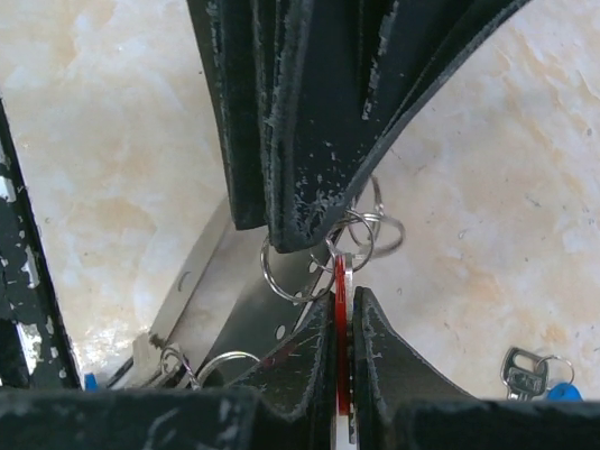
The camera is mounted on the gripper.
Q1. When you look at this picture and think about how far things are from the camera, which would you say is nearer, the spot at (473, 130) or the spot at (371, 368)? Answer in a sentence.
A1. The nearer one is the spot at (371, 368).

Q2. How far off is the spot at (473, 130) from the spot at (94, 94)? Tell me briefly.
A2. About 184 mm.

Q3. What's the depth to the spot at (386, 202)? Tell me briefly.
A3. Somewhere near 232 mm.

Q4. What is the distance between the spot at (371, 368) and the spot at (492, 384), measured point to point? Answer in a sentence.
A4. I'd say 164 mm.

